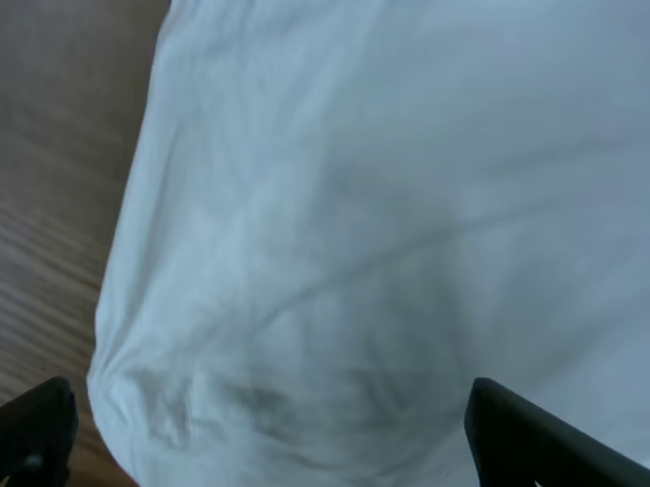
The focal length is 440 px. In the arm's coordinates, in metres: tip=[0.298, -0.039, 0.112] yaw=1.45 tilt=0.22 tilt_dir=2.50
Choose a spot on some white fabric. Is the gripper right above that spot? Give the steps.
White fabric: pixel (413, 225)
Where the gripper would land: (243, 244)
Gap right in the image ≈ 0.087 m
Gap up in the image ≈ 0.008 m
Image right, in the arm's axes = (cos(yaw), sin(yaw)) = (cos(1.45), sin(1.45)) = (0.121, 0.993)
Image up, in the arm's axes = (-sin(yaw), cos(yaw)) = (-0.993, 0.121)
Move = gap right * image right + gap up * image up = 0.087 * (0.121, 0.993) + 0.008 * (-0.993, 0.121) = (0.003, 0.087) m
New position = tip + move = (0.298, -0.039) + (0.003, 0.087) = (0.301, 0.048) m
Distance to move = sqrt(0.003^2 + 0.087^2) = 0.087 m
Lined up (within 0.02 m)? 0.087 >= 0.02, so no
